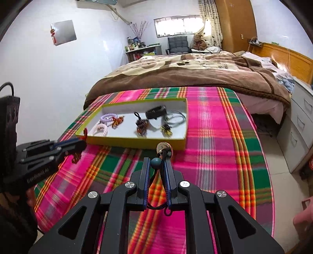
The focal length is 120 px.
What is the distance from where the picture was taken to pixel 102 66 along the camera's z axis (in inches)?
68.61

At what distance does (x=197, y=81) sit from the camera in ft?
2.181

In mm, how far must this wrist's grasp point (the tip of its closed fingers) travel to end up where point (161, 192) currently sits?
67

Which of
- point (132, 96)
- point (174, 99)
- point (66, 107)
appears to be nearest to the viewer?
point (174, 99)

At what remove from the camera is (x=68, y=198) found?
16.6 cm

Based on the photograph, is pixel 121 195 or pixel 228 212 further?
pixel 121 195

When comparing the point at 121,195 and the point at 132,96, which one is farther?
the point at 132,96

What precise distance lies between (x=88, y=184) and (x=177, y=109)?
0.919ft

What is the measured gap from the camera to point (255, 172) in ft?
0.471

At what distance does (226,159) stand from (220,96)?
24.5cm

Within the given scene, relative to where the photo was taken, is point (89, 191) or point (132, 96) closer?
point (89, 191)

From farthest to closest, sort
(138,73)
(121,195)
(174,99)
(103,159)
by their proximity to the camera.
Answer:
(138,73) → (174,99) → (103,159) → (121,195)

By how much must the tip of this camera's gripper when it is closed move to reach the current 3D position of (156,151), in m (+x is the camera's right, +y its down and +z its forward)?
(0.000, 0.002, 0.099)

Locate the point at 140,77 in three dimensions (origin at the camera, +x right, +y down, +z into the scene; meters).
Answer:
(-0.108, -0.386, 0.807)

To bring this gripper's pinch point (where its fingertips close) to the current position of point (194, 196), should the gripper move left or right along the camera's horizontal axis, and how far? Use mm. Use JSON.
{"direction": "right", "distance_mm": 24}

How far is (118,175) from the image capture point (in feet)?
0.657

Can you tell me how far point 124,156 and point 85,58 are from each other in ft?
6.265

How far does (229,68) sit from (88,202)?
120.7 cm

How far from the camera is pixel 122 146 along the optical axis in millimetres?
247

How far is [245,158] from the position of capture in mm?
170

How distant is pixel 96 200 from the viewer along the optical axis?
6.0 centimetres

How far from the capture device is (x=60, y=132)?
118.1 cm

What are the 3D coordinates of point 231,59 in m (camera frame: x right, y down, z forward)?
(0.819, -0.776, 0.929)

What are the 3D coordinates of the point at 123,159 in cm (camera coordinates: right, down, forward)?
(-6.2, 5.6, 22.7)

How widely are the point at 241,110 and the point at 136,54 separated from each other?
284.3cm

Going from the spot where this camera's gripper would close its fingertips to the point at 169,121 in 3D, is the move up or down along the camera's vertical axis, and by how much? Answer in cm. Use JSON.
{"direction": "up", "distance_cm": 5.9}

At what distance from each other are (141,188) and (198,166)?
0.137 m
